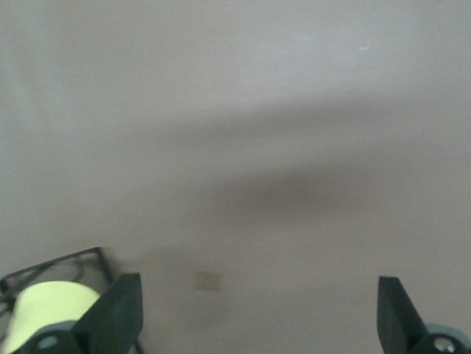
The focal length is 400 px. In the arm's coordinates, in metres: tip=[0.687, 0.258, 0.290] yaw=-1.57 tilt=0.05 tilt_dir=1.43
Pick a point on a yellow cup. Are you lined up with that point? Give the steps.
Yellow cup: pixel (45, 314)
Spot straight below the gripper: (290, 163)
Error right in the image ~ -0.179 m
Error up in the image ~ -0.084 m
Image right, in the arm's axes = (cos(yaw), sin(yaw)) = (cos(-1.57), sin(-1.57)) = (0.001, -1.000)
Image up, in the arm's axes = (-sin(yaw), cos(yaw)) = (1.000, 0.001)
Move = error right * image right + error up * image up = -0.179 * (0.001, -1.000) + (-0.084) * (1.000, 0.001) = (-0.084, 0.179) m
Goal = tip + move = (0.687, 0.258) + (-0.084, 0.179) = (0.603, 0.437) m
Distance to move = sqrt((-0.084)**2 + 0.179**2) = 0.198 m
Lined up (within 0.02 m)? 0.198 >= 0.02, so no
